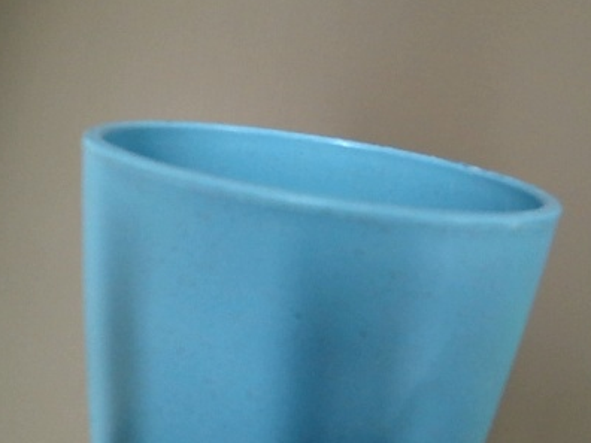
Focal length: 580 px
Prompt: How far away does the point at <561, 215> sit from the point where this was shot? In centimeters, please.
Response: Its depth is about 51.2 cm.

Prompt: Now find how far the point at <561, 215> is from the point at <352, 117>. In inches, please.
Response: It's about 8.2 in.

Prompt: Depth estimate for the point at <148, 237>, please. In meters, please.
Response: That's 0.079 m.

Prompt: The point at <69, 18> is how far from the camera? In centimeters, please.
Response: Its depth is about 50.9 cm.

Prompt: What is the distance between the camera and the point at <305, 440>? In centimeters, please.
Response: Depth: 8.5 cm.

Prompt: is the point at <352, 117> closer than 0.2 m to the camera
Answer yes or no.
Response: no

